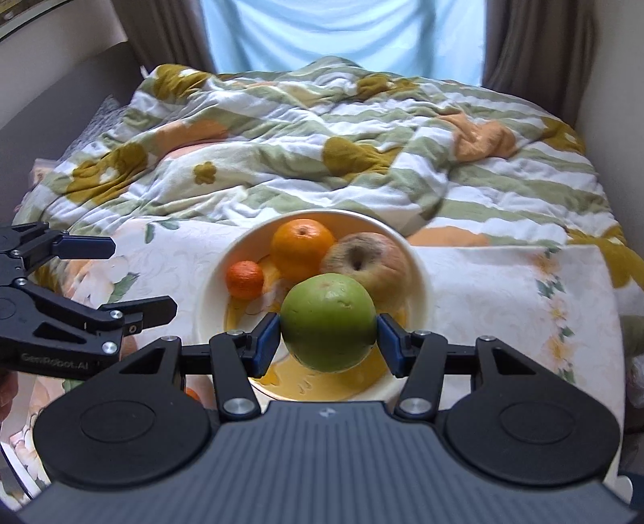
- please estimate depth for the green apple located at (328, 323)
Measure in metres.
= 0.117
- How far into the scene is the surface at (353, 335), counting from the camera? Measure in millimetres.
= 118
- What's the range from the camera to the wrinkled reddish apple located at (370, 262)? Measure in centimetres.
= 21.1
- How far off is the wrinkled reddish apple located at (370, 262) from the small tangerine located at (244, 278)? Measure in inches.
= 4.4
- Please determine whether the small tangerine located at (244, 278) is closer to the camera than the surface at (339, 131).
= yes
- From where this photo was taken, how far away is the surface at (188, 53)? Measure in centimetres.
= 112.2
